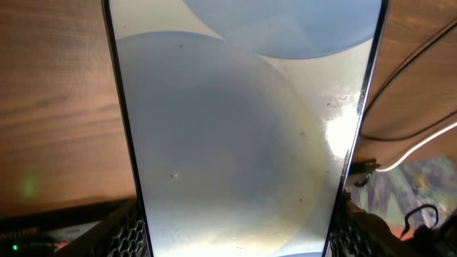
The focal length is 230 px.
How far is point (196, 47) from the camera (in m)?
0.069
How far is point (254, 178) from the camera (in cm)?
8.6
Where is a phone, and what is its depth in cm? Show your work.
Position in the image: (243, 72)
Edge pixels: (125, 128), (358, 128)
Span in pixels = 358 - 125 = 233 px
Physical span ≈ 8.0 cm
Depth = focal length × physical span / span in pixels = 230 × 8.0 / 233 = 7.9 cm
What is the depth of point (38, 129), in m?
0.197
